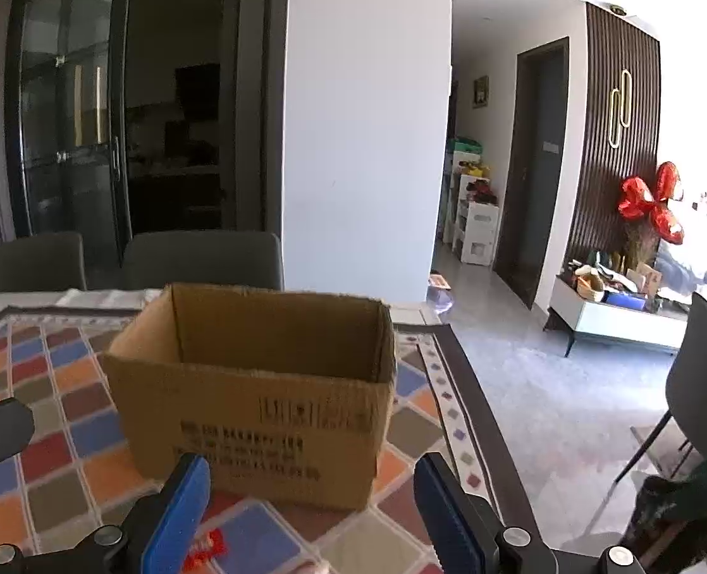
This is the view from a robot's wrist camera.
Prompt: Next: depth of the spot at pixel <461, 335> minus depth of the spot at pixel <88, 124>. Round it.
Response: 3 feet

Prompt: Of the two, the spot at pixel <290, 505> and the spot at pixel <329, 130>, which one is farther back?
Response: The spot at pixel <329, 130>

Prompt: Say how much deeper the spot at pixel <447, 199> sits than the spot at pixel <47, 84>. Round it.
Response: 9 feet

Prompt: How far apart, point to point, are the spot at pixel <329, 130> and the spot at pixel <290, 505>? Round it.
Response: 4 feet

